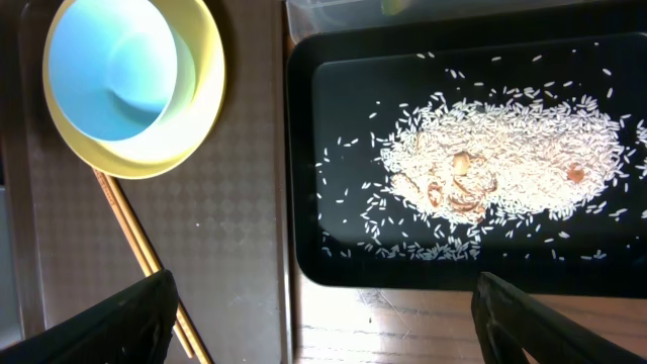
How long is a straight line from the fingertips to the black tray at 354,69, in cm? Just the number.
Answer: 21.7
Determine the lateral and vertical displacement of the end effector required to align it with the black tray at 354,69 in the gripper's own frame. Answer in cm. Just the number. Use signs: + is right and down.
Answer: 2.6, -4.2
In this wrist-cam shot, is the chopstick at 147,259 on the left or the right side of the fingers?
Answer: left
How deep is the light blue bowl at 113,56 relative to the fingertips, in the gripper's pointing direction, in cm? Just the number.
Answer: 25.4
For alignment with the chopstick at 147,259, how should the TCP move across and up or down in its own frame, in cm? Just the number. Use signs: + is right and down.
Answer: -17.3, 13.4
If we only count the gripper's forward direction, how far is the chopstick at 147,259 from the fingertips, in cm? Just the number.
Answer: 18.8
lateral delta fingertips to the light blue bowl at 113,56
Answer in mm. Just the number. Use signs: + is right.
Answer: -197
